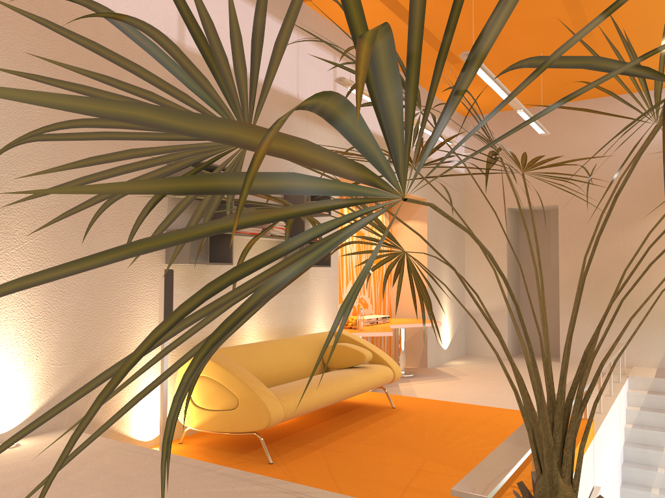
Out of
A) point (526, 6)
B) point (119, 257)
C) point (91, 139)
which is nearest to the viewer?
point (119, 257)

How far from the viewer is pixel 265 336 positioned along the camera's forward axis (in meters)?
5.42

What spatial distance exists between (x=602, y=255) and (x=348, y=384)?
6.17m

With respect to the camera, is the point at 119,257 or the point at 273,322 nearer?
the point at 119,257

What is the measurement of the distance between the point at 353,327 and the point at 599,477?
3002 millimetres

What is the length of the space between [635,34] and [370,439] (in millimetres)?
5728

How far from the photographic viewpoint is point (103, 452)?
316 centimetres

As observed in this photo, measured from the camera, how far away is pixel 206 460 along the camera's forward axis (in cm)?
396

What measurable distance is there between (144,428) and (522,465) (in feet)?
8.78

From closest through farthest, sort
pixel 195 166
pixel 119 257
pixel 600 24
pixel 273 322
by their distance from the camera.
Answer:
pixel 119 257, pixel 195 166, pixel 273 322, pixel 600 24

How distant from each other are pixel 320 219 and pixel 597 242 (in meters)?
4.81

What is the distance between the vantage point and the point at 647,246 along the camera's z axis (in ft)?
29.0

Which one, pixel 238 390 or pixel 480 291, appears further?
pixel 480 291

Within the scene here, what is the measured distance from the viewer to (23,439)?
3.41 metres

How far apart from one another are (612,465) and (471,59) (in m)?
6.84

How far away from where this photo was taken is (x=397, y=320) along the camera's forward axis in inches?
334

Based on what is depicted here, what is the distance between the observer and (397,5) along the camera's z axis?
6132 millimetres

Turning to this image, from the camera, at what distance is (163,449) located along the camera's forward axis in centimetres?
59

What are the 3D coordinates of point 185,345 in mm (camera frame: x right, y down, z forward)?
(-1163, 768, 4554)

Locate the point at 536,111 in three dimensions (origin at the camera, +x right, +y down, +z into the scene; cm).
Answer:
(347, -235, 980)

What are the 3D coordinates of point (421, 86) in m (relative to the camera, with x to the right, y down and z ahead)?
(1.35, -2.47, 8.76)

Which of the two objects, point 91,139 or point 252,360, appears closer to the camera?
point 91,139

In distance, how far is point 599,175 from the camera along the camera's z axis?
9.25 m
